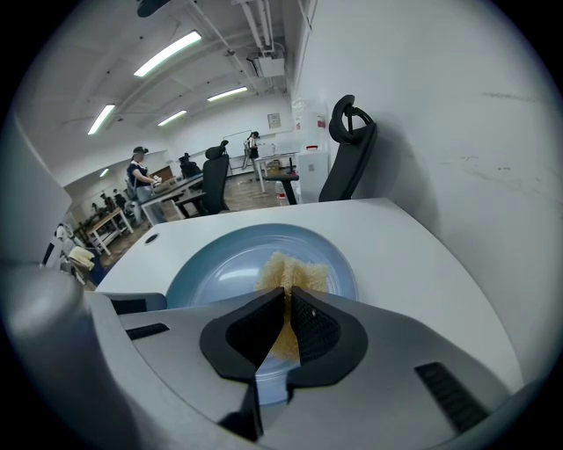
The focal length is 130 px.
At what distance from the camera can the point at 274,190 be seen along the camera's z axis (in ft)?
9.695

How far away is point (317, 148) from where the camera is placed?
42.75 inches

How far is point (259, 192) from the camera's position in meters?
3.020

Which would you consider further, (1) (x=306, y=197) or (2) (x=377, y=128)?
(1) (x=306, y=197)

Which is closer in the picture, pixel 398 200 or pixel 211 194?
pixel 398 200

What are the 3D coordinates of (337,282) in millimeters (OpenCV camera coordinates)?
(60, 70, 151)

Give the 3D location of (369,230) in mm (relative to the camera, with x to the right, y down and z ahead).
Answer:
(163, 10, 242)

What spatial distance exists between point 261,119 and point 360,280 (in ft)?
18.835

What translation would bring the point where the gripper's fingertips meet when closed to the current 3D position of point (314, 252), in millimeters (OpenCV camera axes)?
(48, -11, 95)

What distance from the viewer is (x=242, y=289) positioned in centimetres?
17.6

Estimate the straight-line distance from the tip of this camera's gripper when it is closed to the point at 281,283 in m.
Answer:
0.008

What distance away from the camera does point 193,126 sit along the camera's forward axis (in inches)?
151.26

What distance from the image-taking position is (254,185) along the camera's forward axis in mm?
3526

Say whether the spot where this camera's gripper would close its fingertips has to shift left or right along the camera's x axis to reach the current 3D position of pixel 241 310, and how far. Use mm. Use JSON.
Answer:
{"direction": "left", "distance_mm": 21}

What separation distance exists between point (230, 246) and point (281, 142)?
274.5 centimetres

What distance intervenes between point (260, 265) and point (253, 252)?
3.3cm

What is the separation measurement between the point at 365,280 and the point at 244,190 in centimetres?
354.5

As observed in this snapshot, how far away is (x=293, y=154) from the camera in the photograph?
2.469m

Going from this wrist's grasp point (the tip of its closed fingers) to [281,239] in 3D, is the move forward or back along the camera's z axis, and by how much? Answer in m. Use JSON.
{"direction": "forward", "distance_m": 0.131}

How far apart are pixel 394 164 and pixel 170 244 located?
0.743 meters

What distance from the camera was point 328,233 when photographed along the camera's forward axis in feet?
0.835

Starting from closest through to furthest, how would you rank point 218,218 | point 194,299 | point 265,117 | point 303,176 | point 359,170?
point 194,299 → point 359,170 → point 218,218 → point 303,176 → point 265,117

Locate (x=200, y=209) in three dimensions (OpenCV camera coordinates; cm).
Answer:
(-68.2, -12.4, 92.5)

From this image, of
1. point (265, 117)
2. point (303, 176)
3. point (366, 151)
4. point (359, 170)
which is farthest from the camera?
point (265, 117)

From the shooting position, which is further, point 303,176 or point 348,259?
point 303,176

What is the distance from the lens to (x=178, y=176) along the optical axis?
4841 millimetres

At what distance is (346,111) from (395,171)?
290 millimetres
